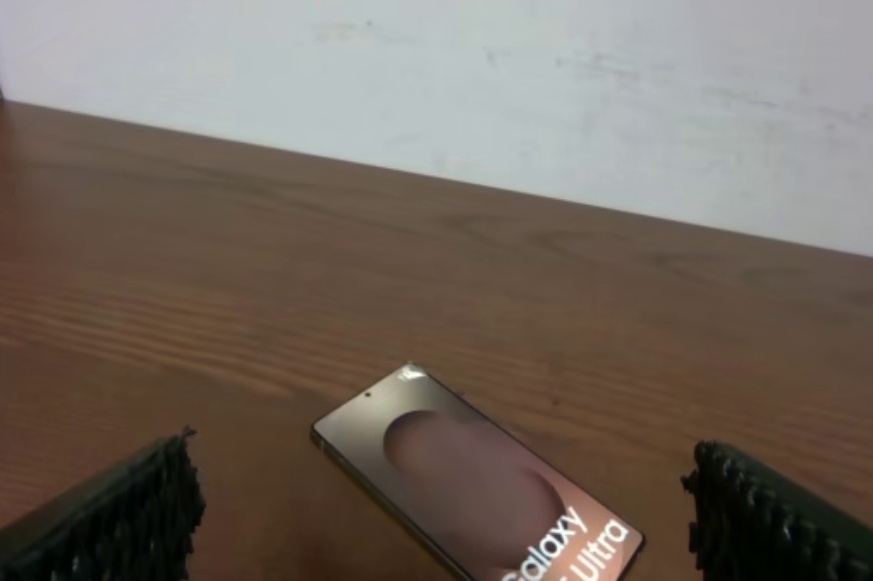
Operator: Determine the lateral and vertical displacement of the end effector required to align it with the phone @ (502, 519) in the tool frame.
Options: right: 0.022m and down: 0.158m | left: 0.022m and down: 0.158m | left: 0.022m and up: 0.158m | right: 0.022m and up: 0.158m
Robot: right: 0.022m and down: 0.158m
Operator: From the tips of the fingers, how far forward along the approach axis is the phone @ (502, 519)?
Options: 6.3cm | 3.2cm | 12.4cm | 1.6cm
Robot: 12.4cm
